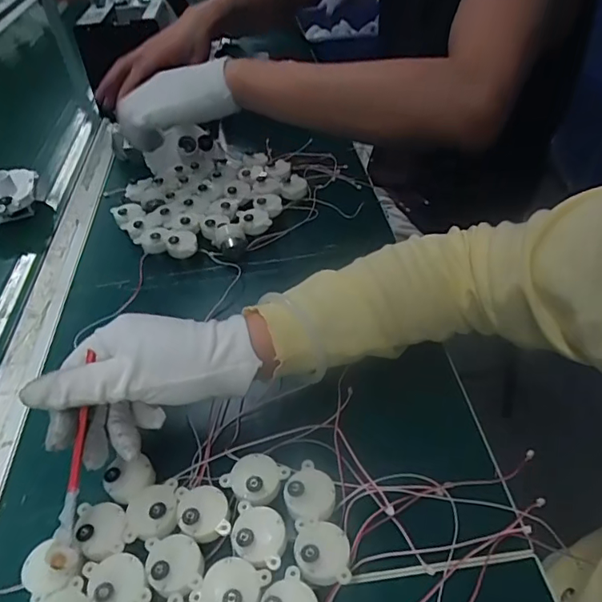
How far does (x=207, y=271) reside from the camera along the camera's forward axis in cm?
52.5

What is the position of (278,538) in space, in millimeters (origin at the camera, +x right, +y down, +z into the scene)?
(-14, 141, 302)

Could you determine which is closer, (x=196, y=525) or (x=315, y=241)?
(x=196, y=525)

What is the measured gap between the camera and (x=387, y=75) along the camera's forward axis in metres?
0.492

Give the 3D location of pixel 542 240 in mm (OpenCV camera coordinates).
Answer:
(147, -37, 317)

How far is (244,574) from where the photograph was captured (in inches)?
11.41

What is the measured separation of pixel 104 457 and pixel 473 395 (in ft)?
3.394

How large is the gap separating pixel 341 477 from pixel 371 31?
1443 mm

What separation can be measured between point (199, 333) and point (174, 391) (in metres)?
0.042

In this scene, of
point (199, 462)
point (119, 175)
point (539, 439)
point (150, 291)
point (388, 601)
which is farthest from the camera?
point (539, 439)

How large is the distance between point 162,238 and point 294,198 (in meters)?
0.159

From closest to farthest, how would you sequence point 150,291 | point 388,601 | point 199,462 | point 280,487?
point 388,601
point 280,487
point 199,462
point 150,291

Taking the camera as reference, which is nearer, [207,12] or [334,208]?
[334,208]

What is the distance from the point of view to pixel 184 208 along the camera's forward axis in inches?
22.53

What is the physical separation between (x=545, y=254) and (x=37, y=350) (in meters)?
0.425

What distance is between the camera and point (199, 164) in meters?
0.642

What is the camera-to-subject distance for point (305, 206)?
599 mm

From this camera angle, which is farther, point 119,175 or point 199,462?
point 119,175

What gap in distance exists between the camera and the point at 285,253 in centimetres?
54.0

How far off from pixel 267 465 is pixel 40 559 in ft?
0.475

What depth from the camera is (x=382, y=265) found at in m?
0.381

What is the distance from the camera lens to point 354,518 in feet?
1.077

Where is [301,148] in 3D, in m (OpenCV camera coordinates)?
(0.000, -0.198, 0.673)
